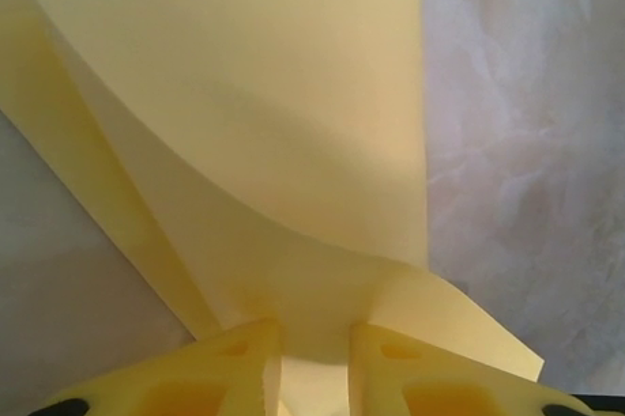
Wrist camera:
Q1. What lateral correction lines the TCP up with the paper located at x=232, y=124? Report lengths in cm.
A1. left by 1.5 cm

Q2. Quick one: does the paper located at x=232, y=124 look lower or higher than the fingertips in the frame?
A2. higher

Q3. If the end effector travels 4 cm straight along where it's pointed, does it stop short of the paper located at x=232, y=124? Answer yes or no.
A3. no

